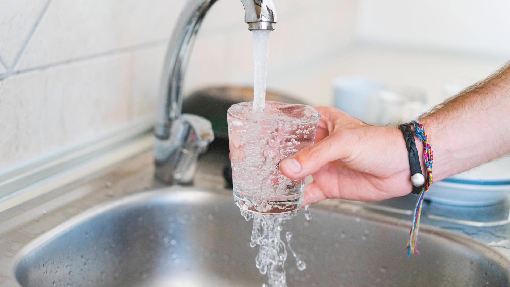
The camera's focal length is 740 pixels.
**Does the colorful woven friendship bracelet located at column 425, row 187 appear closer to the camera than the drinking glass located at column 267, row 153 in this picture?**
no

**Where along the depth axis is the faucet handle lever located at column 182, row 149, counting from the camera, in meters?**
0.782

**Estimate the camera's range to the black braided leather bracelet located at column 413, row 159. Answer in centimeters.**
68.6

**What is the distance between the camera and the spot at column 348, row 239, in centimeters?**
76.7

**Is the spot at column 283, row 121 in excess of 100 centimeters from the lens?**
no

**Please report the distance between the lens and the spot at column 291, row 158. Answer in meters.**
0.602

